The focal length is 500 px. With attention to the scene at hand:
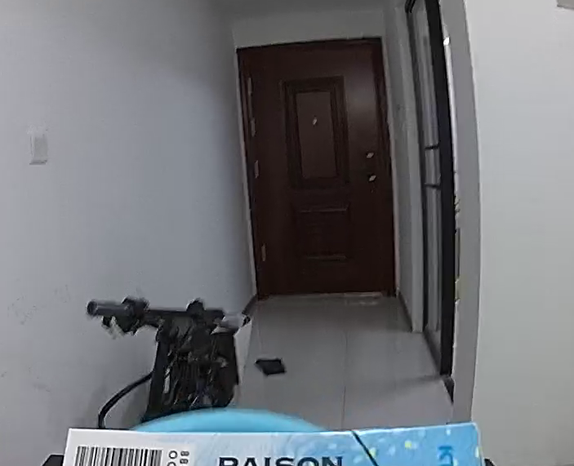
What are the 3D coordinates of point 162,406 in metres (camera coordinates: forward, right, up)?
(1.141, -0.305, -0.415)

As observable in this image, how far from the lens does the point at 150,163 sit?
2212 mm

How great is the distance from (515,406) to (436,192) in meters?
1.417

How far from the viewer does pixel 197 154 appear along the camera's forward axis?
2.923m

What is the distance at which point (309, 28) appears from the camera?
3968 millimetres

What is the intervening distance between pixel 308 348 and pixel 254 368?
0.448 metres

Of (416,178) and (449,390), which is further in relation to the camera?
(416,178)

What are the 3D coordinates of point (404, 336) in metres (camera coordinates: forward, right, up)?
(3.226, 0.786, -0.672)

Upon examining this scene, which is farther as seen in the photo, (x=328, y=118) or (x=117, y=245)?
(x=328, y=118)

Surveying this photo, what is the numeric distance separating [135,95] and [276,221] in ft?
7.661

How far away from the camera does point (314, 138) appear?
4.131m

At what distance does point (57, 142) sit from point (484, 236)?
52.43 inches

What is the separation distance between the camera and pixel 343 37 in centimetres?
396.4

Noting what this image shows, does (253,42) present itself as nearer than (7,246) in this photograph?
No

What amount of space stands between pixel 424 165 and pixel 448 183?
0.543 m

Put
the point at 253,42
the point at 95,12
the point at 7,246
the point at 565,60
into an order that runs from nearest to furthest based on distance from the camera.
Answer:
the point at 7,246
the point at 565,60
the point at 95,12
the point at 253,42

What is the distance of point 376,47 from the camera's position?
394.4 centimetres

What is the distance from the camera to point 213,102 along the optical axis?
333.9 centimetres

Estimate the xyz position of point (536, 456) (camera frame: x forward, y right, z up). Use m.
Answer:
(1.521, 0.917, -0.764)

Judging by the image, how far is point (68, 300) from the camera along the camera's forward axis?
56.92 inches

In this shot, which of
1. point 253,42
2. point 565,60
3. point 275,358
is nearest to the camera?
point 565,60

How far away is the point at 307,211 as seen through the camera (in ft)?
13.863

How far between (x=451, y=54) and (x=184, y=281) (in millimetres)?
1704
